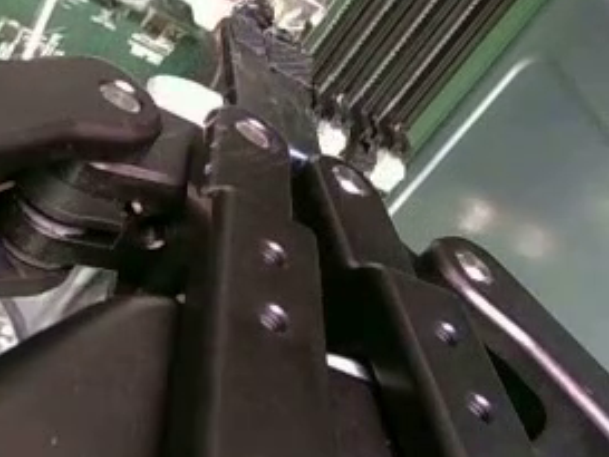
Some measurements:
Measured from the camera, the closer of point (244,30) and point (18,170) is point (18,170).
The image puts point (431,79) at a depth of 25.2 centimetres.
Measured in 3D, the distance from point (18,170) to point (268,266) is 3.0 centimetres.
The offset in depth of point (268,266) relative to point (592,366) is -2.5 centimetres.
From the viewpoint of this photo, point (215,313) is 8.2 centimetres away.
